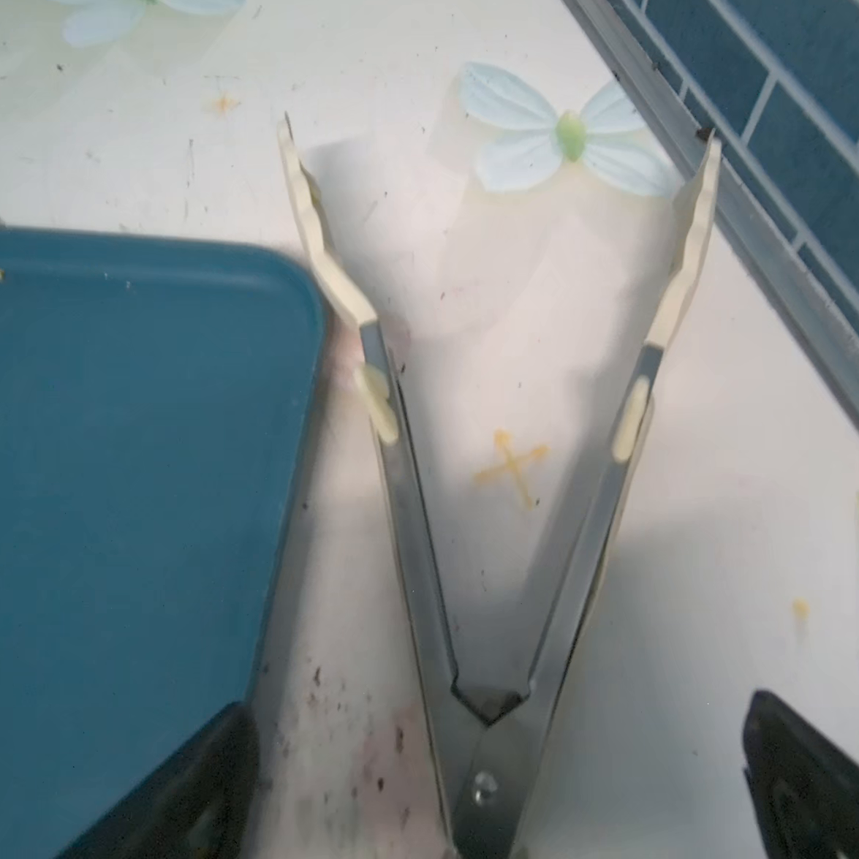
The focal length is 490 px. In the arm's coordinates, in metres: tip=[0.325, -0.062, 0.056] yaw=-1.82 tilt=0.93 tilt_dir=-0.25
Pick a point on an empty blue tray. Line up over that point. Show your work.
Empty blue tray: pixel (6, 514)
Where the gripper would land: (488, 718)
Error right in the image: about -0.141 m
Error up in the image: about 0.050 m
Image right, in the arm's axes = (cos(yaw), sin(yaw)) = (cos(-1.82), sin(-1.82)) = (-0.247, -0.969)
Image up, in the arm's axes = (-sin(yaw), cos(yaw)) = (0.969, -0.247)
Move = error right * image right + error up * image up = -0.141 * (-0.247, -0.969) + 0.050 * (0.969, -0.247) = (0.083, 0.124) m
New position = tip + move = (0.325, -0.062) + (0.083, 0.124) = (0.408, 0.062) m
Length of the move = sqrt(0.083^2 + 0.124^2) = 0.149 m
Lined up before the move (within 0.02 m)? 0.149 >= 0.02, so no
